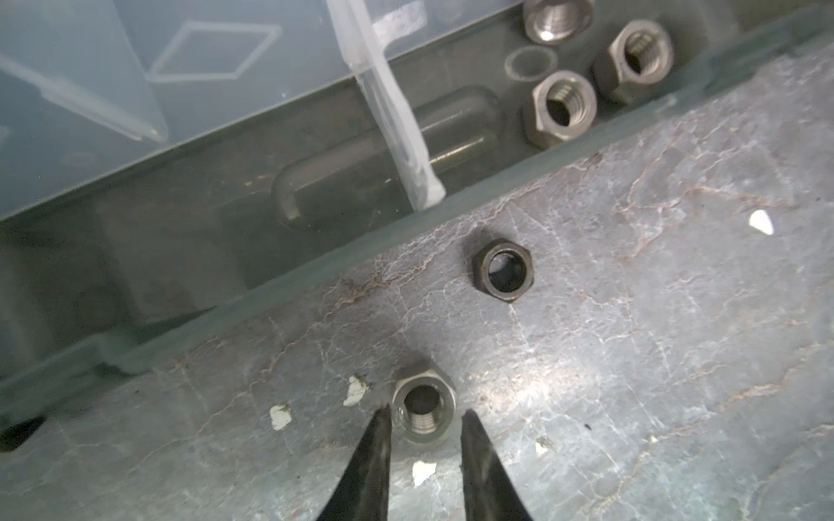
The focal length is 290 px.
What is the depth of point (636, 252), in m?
0.12
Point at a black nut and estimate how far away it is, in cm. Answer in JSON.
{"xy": [502, 263], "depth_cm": 11.9}
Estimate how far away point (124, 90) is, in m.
0.08
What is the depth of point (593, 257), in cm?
12.4
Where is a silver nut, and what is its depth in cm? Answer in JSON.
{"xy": [632, 64], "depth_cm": 11.9}
